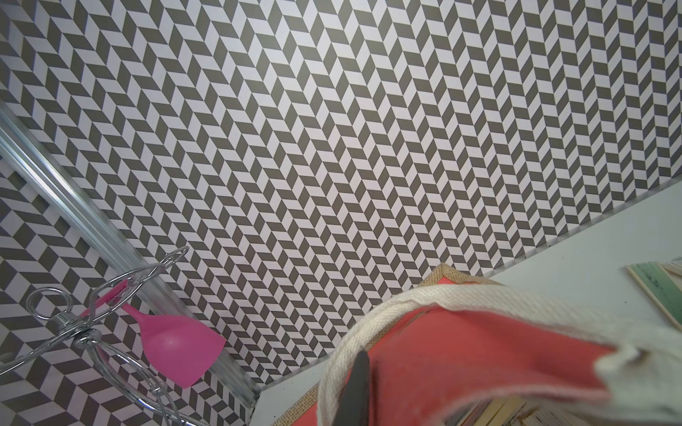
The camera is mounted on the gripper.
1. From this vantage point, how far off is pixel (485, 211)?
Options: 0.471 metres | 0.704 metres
0.471 metres
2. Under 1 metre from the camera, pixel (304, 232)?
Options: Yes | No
Yes
